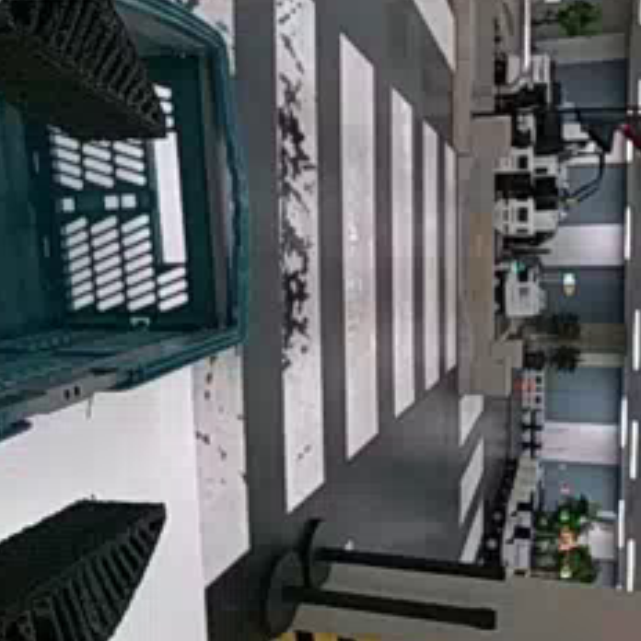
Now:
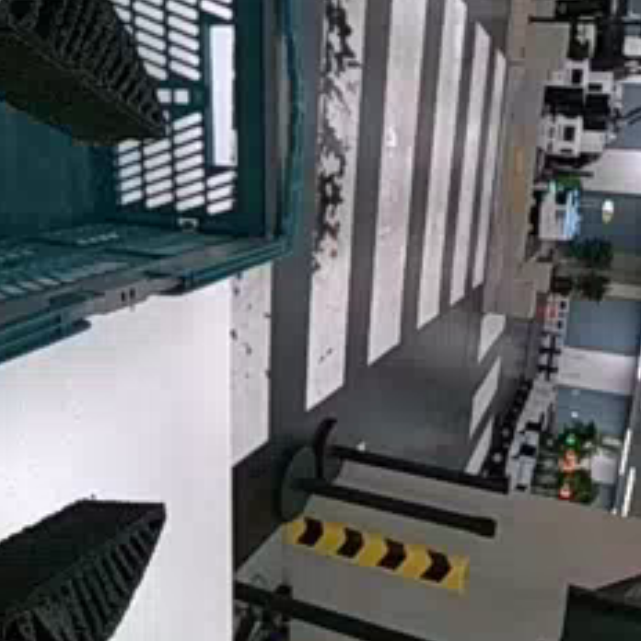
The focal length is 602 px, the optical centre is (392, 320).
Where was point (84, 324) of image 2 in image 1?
[24, 425]
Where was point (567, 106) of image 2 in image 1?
[518, 190]
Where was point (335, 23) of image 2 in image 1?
[288, 131]
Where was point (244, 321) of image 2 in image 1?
[217, 425]
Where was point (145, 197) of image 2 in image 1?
[96, 300]
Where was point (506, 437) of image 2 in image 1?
[499, 521]
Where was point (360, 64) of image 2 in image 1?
[315, 167]
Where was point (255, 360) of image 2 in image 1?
[231, 465]
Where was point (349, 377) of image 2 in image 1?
[330, 473]
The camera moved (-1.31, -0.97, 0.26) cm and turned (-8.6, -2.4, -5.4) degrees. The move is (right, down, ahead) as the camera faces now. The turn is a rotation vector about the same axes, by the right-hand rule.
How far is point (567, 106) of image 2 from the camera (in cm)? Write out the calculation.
In image 1: (518, 190)
Lens distortion: small
With the camera's turn undone = (518, 190) rotated by (8.6, 2.4, 5.4) degrees = (568, 104)
Parallax in y = 104 - 106 = -2 px, too small to triangulate
Estimated depth ≈ 843.7 cm
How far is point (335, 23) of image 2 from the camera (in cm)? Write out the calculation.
In image 1: (288, 131)
Lens distortion: small
With the camera's turn undone = (288, 131) rotated by (8.6, 2.4, 5.4) degrees = (332, 19)
Parallax in y = 19 - 23 = -4 px, too small to triangulate
Estimated depth ≈ 235.4 cm
